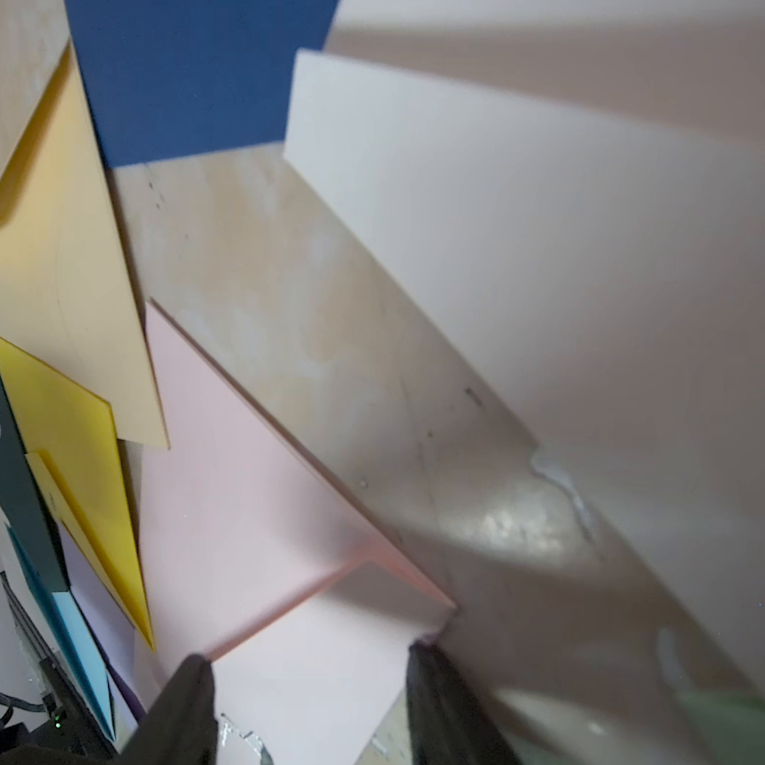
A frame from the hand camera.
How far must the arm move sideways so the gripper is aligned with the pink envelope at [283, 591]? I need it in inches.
0.3 in left
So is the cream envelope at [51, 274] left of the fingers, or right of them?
left
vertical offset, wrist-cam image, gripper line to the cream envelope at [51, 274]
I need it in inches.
1.7 in up
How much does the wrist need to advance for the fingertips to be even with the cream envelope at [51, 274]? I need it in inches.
5.3 in
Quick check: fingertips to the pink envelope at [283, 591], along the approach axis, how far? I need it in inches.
1.3 in
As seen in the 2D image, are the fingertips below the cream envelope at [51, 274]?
yes
